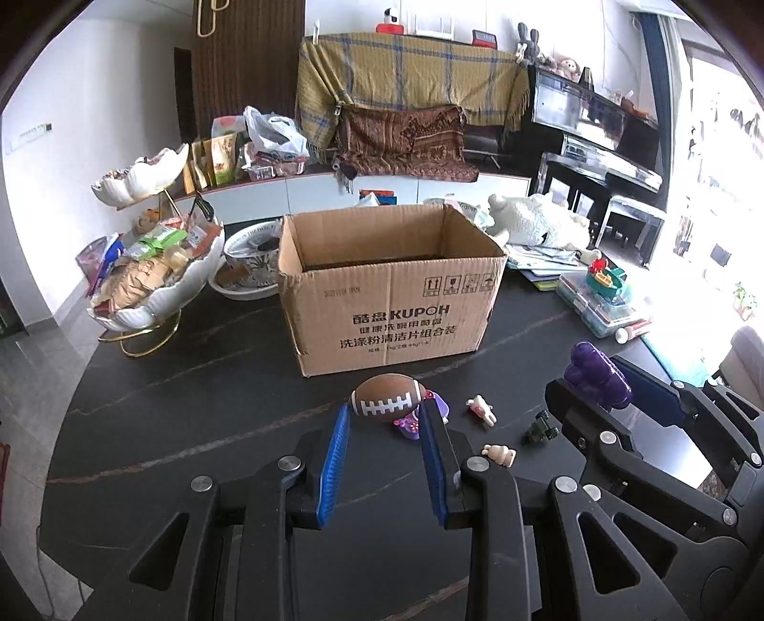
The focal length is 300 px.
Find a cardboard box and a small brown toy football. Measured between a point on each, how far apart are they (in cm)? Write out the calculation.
Cardboard box: at (391, 283), depth: about 27.6 cm
Small brown toy football: at (386, 397), depth: about 11.6 cm
Difference in the image plane: about 7.2 cm
Depth difference = 27.6 - 11.6 = 16.0 cm
Total distance = sqrt(difference in the image plane^2 + depth difference^2) = sqrt(7.2^2 + 16.0^2) = 17.5 cm
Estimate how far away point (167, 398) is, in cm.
31.8
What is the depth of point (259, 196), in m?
1.243
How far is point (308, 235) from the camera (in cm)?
36.5
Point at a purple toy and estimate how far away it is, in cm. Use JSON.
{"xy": [590, 371], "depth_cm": 10.7}
